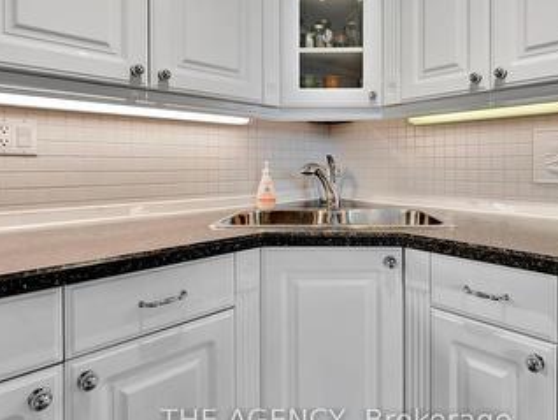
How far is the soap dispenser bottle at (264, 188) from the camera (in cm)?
184.6
